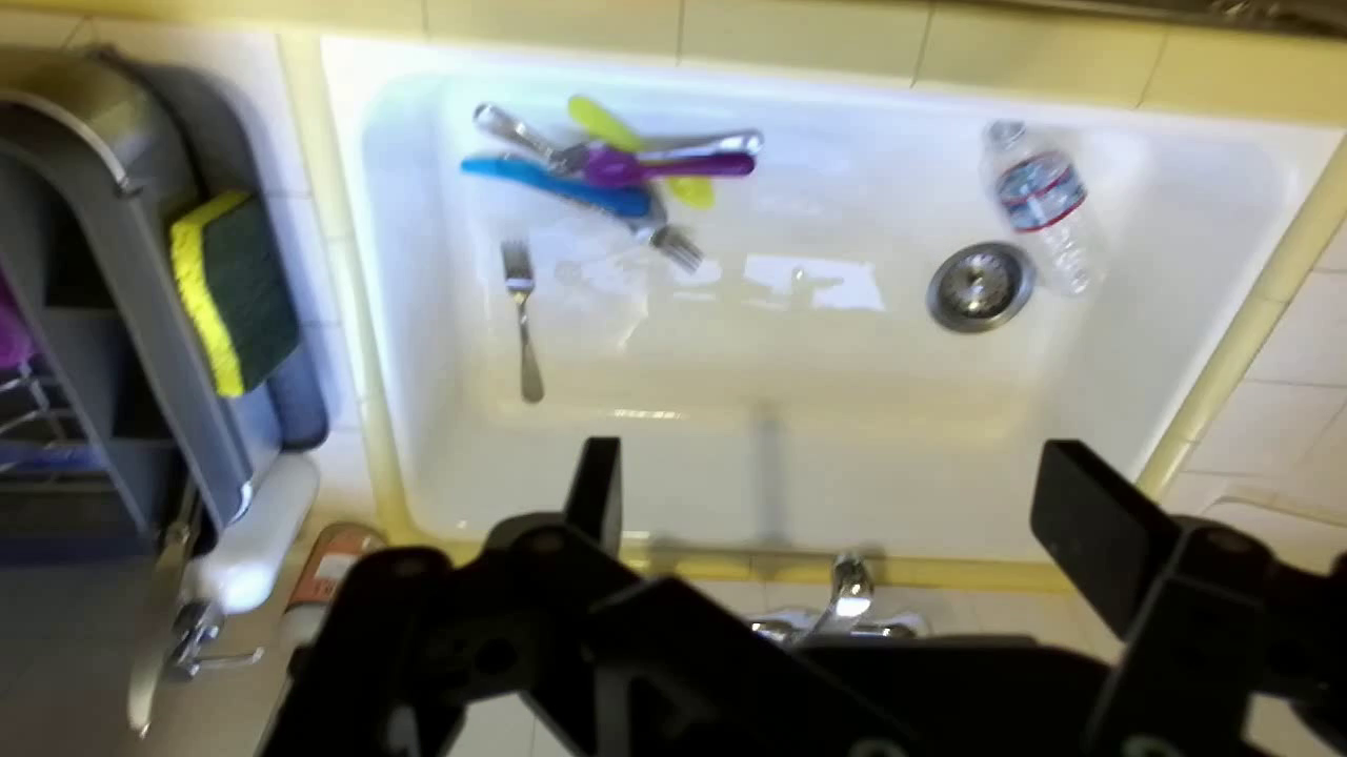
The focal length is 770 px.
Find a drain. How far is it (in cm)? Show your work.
Location: (978, 287)
Edge pixels: (928, 305), (1034, 270)
Size in the image = √((1034 − 928)² + (305 − 270)²) = 112 px
True size ≈ 11.1 cm
Depth = focal length × true size ÷ size in the image = 770 × 11.1 ÷ 112 = 76.3 cm
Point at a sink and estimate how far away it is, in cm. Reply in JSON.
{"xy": [875, 494], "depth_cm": 85.1}
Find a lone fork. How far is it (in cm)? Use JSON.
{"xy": [522, 314], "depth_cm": 79.7}
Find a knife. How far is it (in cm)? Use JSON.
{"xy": [158, 621], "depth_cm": 51.1}
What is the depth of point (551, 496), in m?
0.81
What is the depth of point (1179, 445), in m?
0.78
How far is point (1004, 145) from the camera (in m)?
0.70
